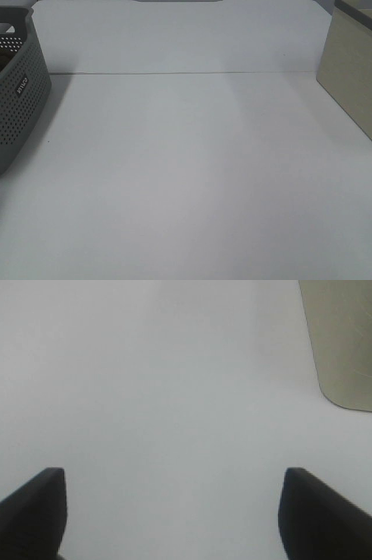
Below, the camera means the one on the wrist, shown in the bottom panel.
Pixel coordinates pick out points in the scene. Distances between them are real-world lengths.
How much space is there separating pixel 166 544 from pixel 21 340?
0.250 m

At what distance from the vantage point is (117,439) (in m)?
0.363

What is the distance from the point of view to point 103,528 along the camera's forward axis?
31.2 centimetres

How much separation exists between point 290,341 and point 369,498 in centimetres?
18.1

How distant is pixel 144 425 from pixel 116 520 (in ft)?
0.291

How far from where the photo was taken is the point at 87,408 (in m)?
0.382

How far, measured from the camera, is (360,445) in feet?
1.237

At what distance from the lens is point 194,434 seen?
37.1cm

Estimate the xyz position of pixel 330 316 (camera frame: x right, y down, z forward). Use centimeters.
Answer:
(12.9, -9.3, 41.7)

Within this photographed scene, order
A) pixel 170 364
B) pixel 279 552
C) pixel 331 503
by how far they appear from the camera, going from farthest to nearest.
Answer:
1. pixel 170 364
2. pixel 279 552
3. pixel 331 503

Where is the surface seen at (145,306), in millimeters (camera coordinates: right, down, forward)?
(-43, -120, 485)

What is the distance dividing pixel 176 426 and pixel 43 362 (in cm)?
14.2

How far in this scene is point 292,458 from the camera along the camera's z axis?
0.363m

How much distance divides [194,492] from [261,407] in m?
0.108

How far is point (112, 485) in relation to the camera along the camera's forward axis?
335 millimetres

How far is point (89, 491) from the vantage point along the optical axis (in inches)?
13.00

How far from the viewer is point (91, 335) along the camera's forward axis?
44.6cm

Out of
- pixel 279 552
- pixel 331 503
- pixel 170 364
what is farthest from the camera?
pixel 170 364

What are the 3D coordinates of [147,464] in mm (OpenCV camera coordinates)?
(-30, 34, 348)

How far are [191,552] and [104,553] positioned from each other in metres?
0.057

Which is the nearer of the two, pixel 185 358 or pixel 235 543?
pixel 235 543

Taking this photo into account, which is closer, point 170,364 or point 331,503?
point 331,503
